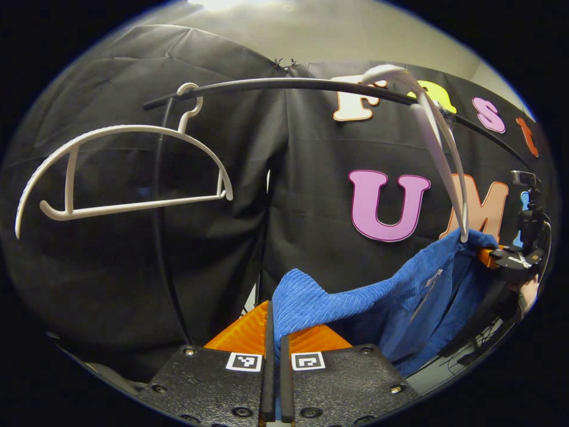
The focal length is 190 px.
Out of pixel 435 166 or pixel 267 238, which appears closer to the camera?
pixel 435 166

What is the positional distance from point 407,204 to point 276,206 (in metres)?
0.593

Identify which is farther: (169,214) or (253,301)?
(253,301)

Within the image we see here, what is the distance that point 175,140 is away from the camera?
0.429 meters

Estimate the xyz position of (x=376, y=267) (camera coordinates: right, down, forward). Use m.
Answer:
(0.363, 0.241, 0.659)

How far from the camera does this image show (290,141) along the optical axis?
88.2 centimetres

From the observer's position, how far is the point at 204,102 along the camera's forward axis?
49.3 cm

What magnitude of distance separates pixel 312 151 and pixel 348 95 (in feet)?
1.229

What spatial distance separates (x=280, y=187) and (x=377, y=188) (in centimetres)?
45.8

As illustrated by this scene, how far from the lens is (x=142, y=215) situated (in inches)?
14.57

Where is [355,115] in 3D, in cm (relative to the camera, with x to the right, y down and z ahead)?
(31.2, -48.6, 68.5)

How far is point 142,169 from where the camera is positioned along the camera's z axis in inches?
13.49

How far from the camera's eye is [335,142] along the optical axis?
0.743 m

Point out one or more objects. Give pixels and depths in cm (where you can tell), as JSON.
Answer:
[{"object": "blown-out ceiling glare", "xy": [236, 5]}, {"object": "black rail", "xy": [277, 86], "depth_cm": 17.3}]

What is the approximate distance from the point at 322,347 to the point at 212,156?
302 mm

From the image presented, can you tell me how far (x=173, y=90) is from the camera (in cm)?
37.4

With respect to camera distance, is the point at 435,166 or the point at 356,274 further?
the point at 356,274

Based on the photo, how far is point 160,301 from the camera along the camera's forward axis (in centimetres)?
42.3
